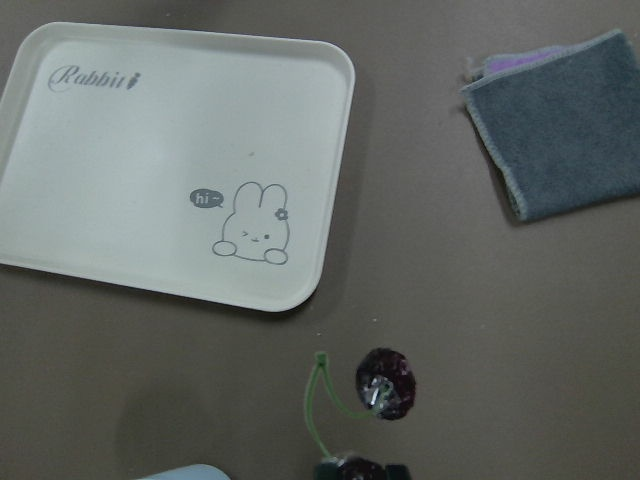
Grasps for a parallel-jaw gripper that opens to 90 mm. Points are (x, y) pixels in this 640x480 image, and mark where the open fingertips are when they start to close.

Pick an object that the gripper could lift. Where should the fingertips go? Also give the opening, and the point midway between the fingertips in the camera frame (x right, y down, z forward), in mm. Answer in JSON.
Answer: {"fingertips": [[339, 383], [432, 377]], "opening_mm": 53, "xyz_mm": [37, 81, 263]}

